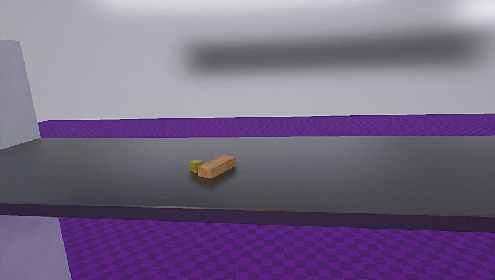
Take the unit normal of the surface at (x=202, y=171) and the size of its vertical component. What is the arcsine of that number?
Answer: 0 degrees
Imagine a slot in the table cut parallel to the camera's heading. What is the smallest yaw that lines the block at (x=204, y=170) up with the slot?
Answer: 33 degrees
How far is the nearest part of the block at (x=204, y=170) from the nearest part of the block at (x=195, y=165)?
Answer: 1.4 centimeters
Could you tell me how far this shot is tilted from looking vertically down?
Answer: 76 degrees
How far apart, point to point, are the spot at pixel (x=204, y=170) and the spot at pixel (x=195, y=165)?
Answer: 4.2 centimeters
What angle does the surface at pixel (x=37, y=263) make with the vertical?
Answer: 0 degrees
